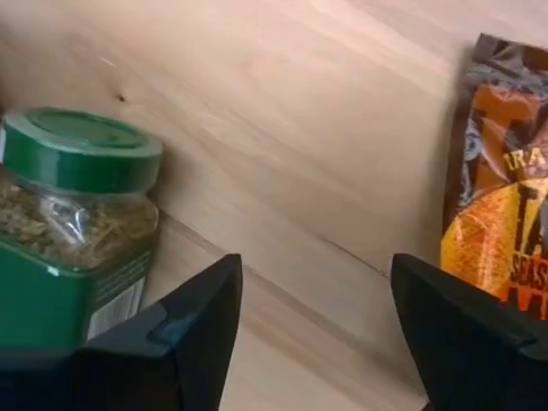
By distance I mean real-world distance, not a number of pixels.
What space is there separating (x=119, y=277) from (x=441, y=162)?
0.12 meters

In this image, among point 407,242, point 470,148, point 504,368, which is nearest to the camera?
point 504,368

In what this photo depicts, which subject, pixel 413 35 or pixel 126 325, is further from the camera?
pixel 413 35

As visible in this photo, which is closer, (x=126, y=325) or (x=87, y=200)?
(x=126, y=325)

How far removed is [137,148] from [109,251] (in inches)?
1.37

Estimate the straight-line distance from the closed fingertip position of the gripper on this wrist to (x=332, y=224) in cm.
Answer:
3.1

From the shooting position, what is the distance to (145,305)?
16.8 cm

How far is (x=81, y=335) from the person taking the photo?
0.12 meters

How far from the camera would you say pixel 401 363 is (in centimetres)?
14.5

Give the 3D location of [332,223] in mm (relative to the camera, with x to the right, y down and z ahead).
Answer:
(22, 7, 136)

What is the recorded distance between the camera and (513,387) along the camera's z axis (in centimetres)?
6.0

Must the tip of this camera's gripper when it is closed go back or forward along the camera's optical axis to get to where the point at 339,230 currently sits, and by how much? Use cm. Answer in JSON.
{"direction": "forward", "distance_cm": 2.8}

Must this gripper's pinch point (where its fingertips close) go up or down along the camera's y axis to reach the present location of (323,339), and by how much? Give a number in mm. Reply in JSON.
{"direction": "down", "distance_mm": 36}

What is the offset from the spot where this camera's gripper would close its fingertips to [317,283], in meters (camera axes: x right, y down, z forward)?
(0.003, 0.012, 0.036)

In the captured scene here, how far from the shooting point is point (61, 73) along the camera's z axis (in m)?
0.15

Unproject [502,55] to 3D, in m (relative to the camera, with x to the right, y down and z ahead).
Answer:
(0.065, -0.043, 0.103)

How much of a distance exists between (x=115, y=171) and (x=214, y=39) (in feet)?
0.18

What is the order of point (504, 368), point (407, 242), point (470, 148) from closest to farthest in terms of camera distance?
point (504, 368)
point (470, 148)
point (407, 242)

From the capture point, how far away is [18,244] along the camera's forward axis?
0.11 meters

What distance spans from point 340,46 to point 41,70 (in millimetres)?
117

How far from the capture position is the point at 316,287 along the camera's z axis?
145 mm

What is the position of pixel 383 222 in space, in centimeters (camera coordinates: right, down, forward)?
(3.9, 0.6, 13.1)

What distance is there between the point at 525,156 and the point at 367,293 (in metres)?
0.07

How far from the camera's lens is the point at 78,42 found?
0.14m

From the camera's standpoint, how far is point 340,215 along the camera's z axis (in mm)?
135

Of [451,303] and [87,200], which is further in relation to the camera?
[87,200]

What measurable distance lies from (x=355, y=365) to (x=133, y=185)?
112mm
